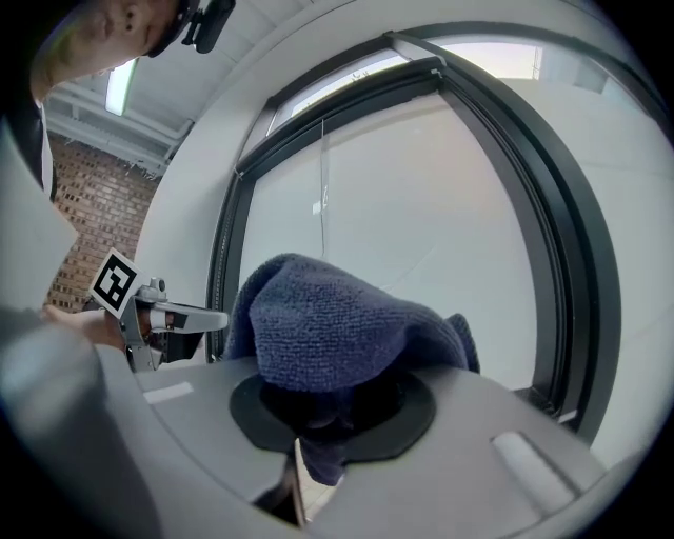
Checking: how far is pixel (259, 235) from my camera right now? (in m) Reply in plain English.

The distance between the lens and pixel (259, 235) is 0.532 meters.

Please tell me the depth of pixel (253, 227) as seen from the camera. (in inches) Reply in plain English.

Measured from the camera, pixel (253, 227) is 22.3 inches away.

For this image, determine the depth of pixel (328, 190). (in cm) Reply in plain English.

Measured from the camera, pixel (328, 190) is 40.6 centimeters away.

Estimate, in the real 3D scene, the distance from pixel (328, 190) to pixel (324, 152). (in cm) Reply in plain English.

As the crow flies, pixel (328, 190) to pixel (324, 152) is 16.7 centimeters.

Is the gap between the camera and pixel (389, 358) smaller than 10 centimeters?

yes

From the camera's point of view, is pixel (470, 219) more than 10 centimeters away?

yes

